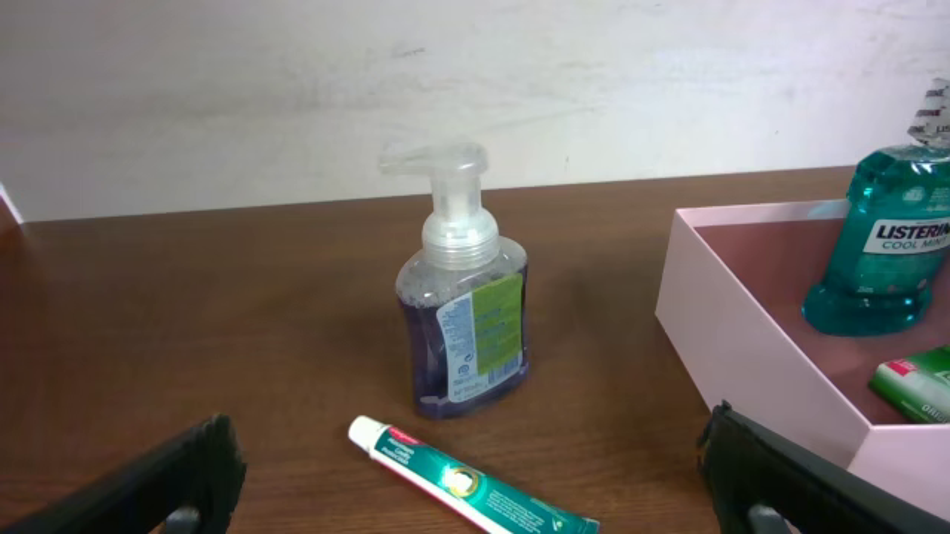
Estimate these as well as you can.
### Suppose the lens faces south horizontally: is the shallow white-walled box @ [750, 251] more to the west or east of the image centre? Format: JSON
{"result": "west"}

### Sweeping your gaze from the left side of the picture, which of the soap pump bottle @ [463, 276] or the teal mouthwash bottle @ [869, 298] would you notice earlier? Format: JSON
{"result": "the soap pump bottle"}

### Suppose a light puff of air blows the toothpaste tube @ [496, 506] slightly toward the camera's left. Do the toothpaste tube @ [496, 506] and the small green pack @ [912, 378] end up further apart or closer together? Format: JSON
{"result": "further apart"}

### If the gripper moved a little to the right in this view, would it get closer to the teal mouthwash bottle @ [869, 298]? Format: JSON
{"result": "yes"}

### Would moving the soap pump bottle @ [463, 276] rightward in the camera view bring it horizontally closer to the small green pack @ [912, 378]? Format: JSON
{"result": "yes"}

